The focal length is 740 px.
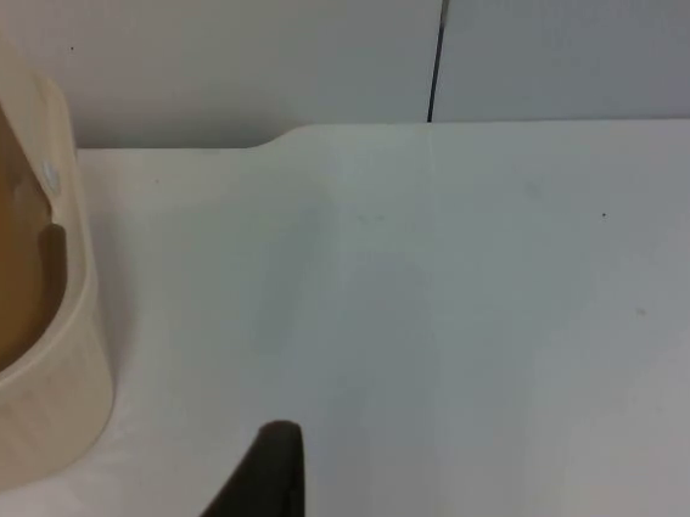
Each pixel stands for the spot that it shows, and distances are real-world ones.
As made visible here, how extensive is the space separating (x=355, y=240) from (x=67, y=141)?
0.224 metres

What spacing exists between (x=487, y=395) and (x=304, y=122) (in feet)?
0.982

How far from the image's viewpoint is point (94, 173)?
61.7 cm

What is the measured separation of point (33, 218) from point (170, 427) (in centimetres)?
16.4

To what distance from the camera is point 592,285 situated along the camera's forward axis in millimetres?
548

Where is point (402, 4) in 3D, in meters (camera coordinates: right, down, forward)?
(0.043, -0.192, 0.569)

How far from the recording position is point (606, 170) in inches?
24.56

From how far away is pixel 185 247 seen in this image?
0.566 m

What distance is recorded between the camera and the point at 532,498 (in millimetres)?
446

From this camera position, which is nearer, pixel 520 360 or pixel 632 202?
pixel 520 360

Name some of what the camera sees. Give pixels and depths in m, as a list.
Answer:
- grey partition wall (253, 33): 0.585 m

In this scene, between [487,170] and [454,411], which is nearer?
[454,411]

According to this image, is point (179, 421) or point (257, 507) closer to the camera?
point (257, 507)

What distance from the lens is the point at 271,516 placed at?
0.084m

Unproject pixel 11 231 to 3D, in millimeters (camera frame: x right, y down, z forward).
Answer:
(-162, -13, 362)

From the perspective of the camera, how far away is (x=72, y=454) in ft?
1.465

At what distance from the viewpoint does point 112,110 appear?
638 millimetres

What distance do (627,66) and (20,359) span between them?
0.516m
